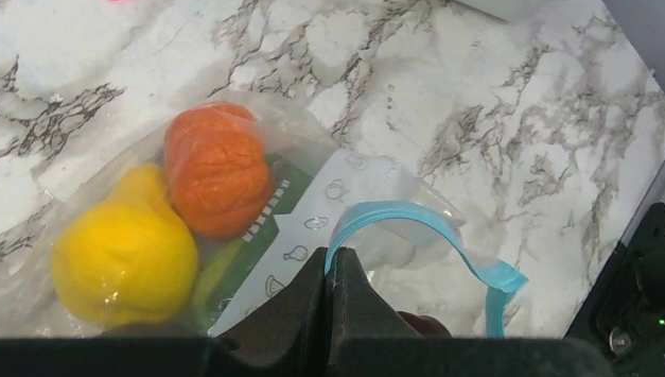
the surface at (259, 103) further than 20 centimeters from cam
Reply YES or NO. -> YES.
What's the range from the camera to the surface at (178, 36)? -> Roughly 32.5 centimeters.
From this vantage point, how far off is the surface at (499, 165)? -> Roughly 42.2 centimeters.
Along the viewing direction, how far away is the surface at (319, 102)? -> Roughly 35.9 centimeters.
closest to cam between the surface at (362, 340) and the surface at (274, 1)? -> The surface at (362, 340).
